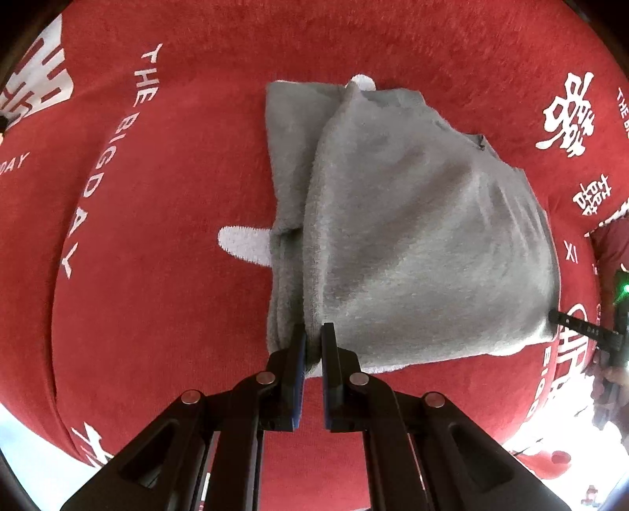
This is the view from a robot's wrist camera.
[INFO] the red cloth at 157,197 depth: 166 mm
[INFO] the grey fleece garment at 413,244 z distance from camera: 167 mm
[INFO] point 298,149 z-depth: 173 mm
